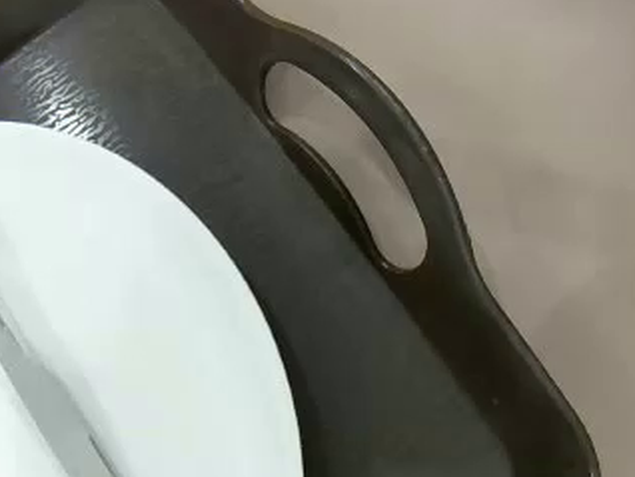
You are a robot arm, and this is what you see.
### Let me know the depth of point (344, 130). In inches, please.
10.2 in

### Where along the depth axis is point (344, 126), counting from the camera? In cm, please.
25.9 cm

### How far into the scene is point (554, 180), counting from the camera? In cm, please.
25.0 cm

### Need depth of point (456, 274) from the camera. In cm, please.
21.8 cm

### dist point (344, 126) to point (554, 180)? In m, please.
0.077 m

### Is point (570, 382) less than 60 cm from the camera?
yep

